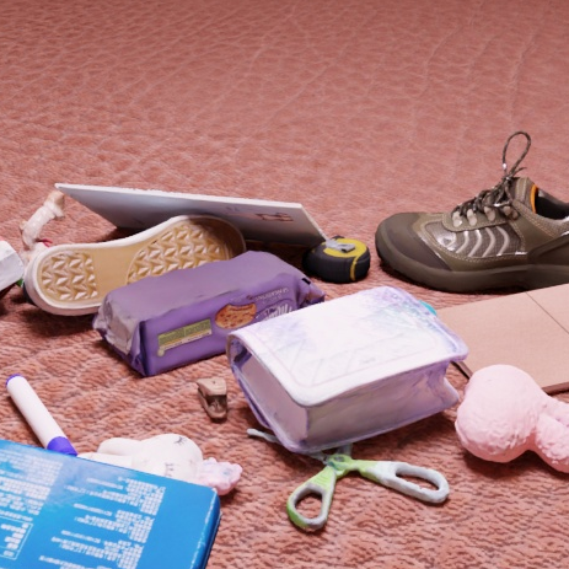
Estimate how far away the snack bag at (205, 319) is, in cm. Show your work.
Edge pixels: (105, 340), (306, 277)
Real size ≈ 19.4 cm
Size in pixels = sqrt((306 - 105)^2 + (340 - 277)^2) = 211 px
Focal length ≈ 1130 px
Distance from the camera = focal length * real size / size in pixels = 1130 * 19.4 / 211 = 103.9 cm
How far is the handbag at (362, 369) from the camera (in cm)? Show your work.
Edge pixels: (247, 401), (457, 335)
Real size ≈ 17.5 cm
Size in pixels = sqrt((457 - 247)^2 + (401 - 335)^2) = 220 px
Distance from the camera = focal length * real size / size in pixels = 1130 * 17.5 / 220 = 89.9 cm
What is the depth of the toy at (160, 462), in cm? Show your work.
Edge pixels: (103, 441), (240, 477)
Real size ≈ 10.4 cm
Size in pixels = sqrt((240 - 103)^2 + (477 - 441)^2) = 142 px
Distance from the camera = focal length * real size / size in pixels = 1130 * 10.4 / 142 = 82.8 cm
